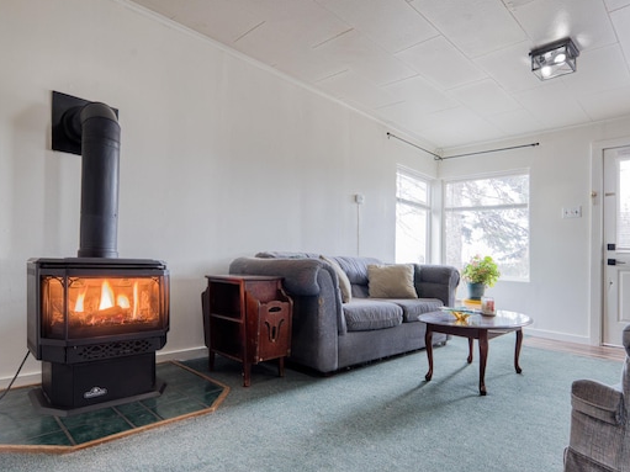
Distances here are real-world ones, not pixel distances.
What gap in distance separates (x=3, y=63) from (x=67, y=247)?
1.09 metres

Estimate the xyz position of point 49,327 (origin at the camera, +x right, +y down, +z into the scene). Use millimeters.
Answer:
(-1262, 436, 1971)

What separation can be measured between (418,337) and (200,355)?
180cm

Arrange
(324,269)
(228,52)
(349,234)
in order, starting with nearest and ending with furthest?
(324,269), (228,52), (349,234)

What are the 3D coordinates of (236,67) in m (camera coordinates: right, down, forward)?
(-0.66, -1.42, 3.37)

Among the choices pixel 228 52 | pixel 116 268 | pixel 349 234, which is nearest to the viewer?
pixel 116 268

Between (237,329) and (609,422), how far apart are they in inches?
83.8

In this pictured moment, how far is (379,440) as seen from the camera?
1.79 metres

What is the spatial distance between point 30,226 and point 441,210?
15.9 feet

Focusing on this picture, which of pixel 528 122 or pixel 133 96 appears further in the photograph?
pixel 528 122

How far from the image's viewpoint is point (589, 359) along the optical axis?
11.3ft

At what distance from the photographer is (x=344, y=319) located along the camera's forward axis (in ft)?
9.09

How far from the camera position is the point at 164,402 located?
7.18 feet

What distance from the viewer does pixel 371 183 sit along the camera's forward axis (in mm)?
4665

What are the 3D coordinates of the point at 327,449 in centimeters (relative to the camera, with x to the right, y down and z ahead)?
(6, 92, 171)

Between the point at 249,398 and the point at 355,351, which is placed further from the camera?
the point at 355,351

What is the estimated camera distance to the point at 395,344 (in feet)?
10.3

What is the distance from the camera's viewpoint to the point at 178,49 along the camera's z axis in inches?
119

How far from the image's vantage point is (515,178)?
5.05 m

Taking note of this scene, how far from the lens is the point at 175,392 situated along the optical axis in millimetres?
2336

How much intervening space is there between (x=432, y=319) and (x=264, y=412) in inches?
50.7

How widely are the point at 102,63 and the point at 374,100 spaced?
254cm

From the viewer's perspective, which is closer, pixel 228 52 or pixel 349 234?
pixel 228 52
